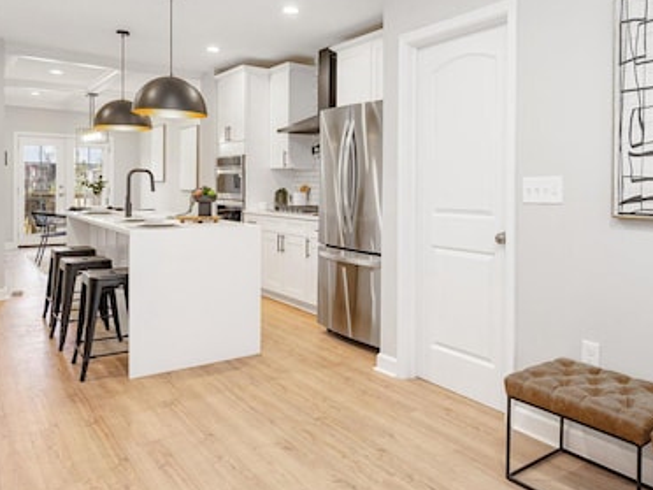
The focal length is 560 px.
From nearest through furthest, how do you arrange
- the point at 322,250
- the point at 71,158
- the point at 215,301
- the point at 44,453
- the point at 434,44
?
the point at 44,453 < the point at 434,44 < the point at 215,301 < the point at 322,250 < the point at 71,158

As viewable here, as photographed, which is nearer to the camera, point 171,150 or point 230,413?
point 230,413

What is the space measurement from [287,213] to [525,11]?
3.49 meters

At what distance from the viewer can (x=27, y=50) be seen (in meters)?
6.04

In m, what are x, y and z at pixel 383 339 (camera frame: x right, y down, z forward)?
(0.38, 0.60, 3.65)

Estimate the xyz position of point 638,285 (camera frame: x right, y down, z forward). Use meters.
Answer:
(1.25, 0.16, 2.17)

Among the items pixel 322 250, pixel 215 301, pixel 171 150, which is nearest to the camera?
pixel 215 301

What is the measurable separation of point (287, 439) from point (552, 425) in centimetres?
122

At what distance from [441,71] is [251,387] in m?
2.15

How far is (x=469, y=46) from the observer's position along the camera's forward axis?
9.68 feet

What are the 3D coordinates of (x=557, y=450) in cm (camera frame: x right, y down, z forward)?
(103, 90, 248)

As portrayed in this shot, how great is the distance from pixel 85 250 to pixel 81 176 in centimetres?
676

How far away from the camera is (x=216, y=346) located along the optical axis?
12.8ft

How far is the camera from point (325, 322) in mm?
4573

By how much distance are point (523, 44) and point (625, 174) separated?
0.83 metres

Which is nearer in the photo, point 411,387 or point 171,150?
point 411,387

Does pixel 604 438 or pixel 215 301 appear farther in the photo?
pixel 215 301

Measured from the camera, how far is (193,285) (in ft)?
12.4

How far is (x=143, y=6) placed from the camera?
4506 millimetres

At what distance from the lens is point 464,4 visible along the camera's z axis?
288 centimetres

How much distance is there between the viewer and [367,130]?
4.00m

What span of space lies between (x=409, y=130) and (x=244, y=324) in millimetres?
1747

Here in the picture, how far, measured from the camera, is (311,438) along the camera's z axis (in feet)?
8.95
